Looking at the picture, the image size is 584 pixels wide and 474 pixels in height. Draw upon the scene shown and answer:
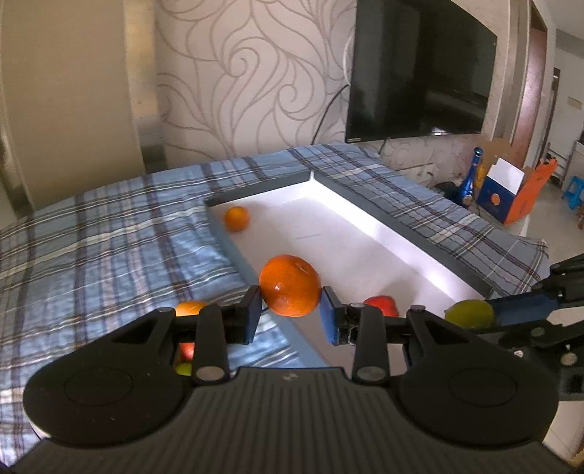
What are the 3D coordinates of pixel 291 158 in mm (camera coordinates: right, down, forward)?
(2, -145, 544)

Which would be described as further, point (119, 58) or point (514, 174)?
point (514, 174)

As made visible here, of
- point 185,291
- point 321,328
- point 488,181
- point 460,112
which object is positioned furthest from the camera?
point 488,181

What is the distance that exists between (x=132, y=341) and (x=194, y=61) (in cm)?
58.9

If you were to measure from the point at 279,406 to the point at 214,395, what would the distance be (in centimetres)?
1.5

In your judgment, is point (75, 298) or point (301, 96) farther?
point (301, 96)

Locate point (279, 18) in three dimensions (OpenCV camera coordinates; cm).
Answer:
(-2.7, -50.0, 50.3)

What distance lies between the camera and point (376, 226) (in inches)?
13.02

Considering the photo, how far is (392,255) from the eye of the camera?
31.4cm

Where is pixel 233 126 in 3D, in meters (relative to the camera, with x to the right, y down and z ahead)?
(-0.139, -0.247, 0.616)

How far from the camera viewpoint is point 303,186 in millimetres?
415

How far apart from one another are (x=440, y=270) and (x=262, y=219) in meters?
0.234

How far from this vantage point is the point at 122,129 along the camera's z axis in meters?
0.441

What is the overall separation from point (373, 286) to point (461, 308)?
0.486 ft

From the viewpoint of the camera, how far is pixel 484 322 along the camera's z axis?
113 millimetres

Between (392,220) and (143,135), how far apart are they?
0.475 metres

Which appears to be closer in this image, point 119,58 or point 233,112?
point 119,58

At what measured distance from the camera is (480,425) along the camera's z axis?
34 millimetres

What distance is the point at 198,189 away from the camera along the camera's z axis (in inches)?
17.28

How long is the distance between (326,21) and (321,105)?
246 mm

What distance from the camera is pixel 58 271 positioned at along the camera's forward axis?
0.267 m

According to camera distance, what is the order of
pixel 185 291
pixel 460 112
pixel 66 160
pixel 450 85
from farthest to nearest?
1. pixel 460 112
2. pixel 450 85
3. pixel 66 160
4. pixel 185 291

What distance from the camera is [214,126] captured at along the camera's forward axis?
0.594 meters
